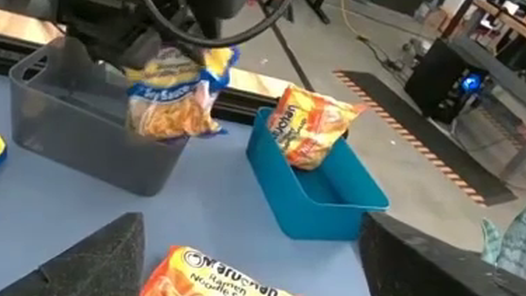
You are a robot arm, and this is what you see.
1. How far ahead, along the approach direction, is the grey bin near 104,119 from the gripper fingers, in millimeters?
approximately 349 millimeters
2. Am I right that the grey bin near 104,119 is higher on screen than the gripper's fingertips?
yes
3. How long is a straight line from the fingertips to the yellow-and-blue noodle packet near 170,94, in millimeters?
approximately 349 millimeters
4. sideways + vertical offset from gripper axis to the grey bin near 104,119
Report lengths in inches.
left: 4.9 inches, down: 2.7 inches
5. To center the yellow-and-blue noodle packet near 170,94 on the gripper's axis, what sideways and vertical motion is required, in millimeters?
left: 57 millimeters, down: 42 millimeters
